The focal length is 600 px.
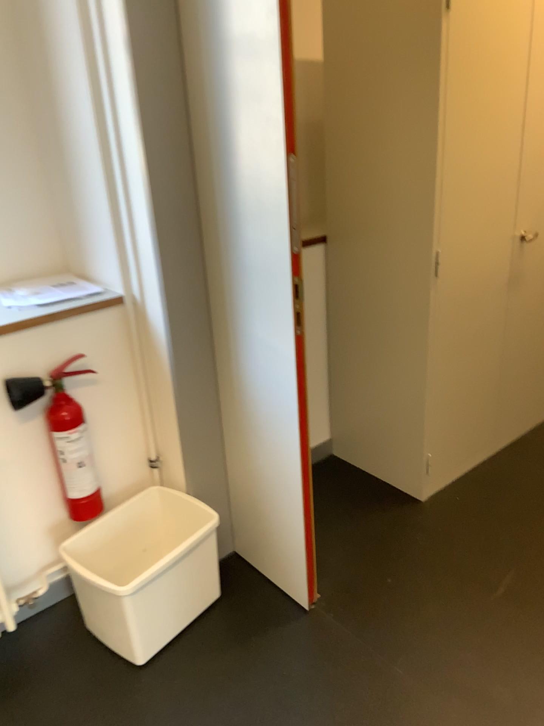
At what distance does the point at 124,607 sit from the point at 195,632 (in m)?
0.30

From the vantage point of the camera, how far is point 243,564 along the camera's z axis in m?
2.12

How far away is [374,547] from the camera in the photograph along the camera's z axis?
2.15 meters

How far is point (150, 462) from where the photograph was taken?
84.6 inches

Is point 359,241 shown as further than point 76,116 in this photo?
Yes

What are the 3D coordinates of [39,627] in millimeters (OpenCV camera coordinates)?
(-731, 859, 1912)

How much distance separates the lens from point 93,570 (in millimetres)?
1724

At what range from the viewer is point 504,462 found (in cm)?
259

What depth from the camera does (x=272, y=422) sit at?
1759 millimetres

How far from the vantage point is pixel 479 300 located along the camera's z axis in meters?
2.33

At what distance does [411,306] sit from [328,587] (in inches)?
39.5

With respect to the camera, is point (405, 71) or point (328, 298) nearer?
point (405, 71)

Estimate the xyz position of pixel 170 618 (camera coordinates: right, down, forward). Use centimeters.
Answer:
(-30, 79, 182)

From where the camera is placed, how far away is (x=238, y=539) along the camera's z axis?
2.15 m

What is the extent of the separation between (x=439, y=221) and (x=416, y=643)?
4.36ft

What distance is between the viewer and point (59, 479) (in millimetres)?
1928

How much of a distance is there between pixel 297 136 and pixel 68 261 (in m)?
1.06

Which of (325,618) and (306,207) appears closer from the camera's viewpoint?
(325,618)

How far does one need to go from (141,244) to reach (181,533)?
3.11 ft

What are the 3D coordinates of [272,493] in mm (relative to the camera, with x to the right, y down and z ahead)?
(4, 428, 1871)

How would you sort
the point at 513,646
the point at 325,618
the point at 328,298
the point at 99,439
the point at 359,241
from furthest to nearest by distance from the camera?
the point at 328,298, the point at 359,241, the point at 99,439, the point at 325,618, the point at 513,646

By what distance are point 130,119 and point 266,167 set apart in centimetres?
42

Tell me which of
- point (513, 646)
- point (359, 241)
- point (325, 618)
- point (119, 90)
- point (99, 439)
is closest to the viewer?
point (119, 90)
